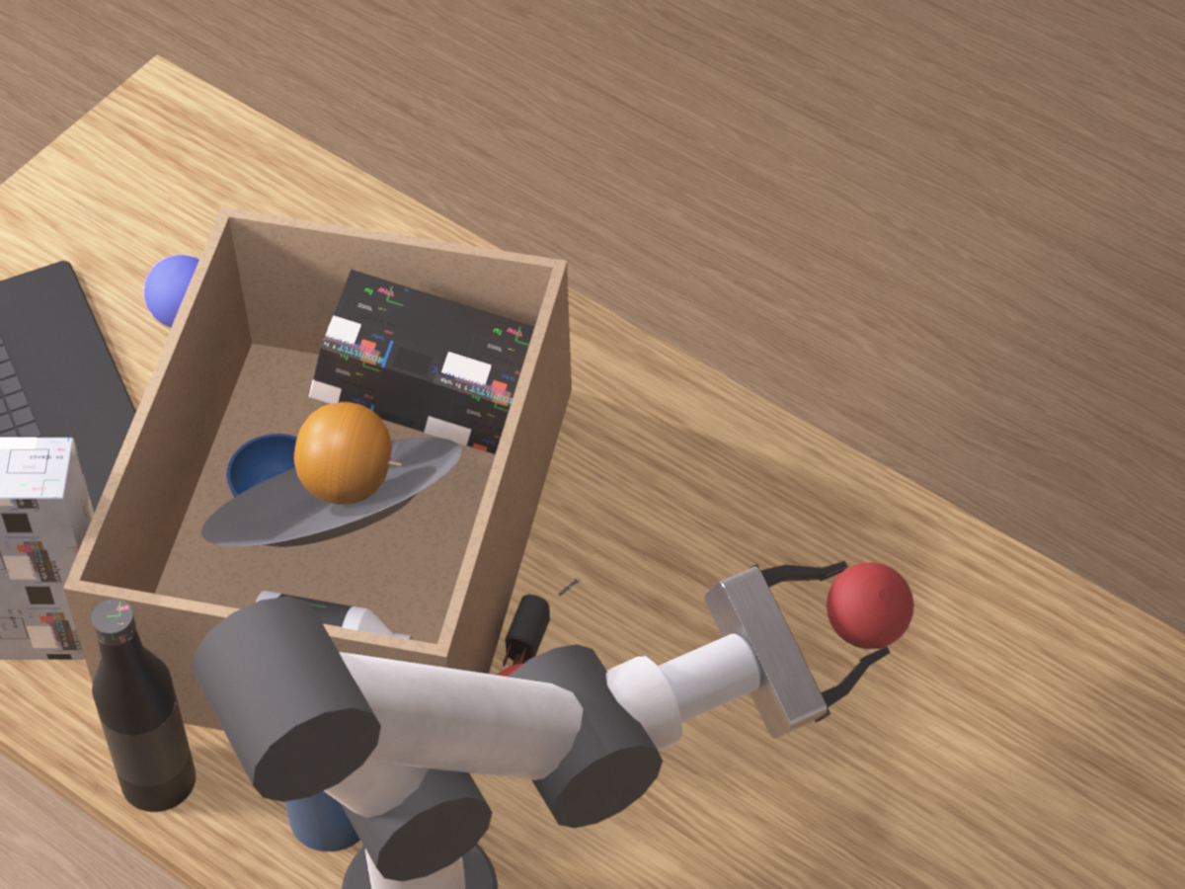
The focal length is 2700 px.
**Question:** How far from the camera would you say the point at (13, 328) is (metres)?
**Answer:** About 2.41 metres

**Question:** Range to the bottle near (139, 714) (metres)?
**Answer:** About 2.01 metres

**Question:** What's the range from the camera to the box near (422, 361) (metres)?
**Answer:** About 2.20 metres

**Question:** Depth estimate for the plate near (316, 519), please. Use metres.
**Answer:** About 2.18 metres

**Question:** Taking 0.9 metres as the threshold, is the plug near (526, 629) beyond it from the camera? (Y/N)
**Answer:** Y

